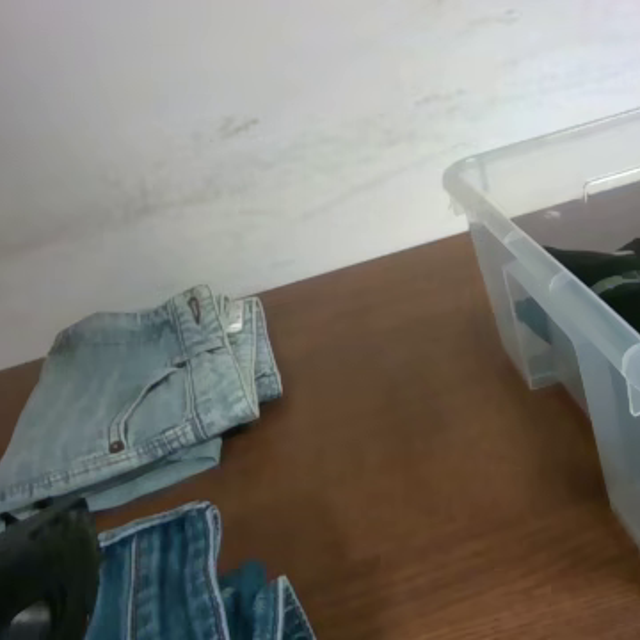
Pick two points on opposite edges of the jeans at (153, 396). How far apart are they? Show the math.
Real span ≈ 19.6 cm
Endpoints: (13, 435), (275, 364)
Span in pixels = √((275 − 13)² + (435 − 364)²) = 271 px
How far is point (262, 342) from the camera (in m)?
0.49
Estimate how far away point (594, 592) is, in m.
0.26
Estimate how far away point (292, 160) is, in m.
0.58
